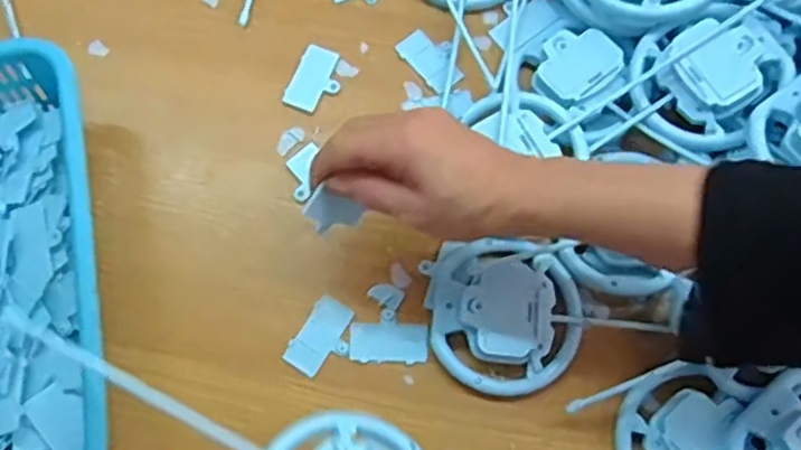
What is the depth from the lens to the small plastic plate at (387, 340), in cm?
50.1
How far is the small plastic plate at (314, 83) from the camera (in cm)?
56.2
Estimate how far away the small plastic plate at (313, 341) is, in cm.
50.1
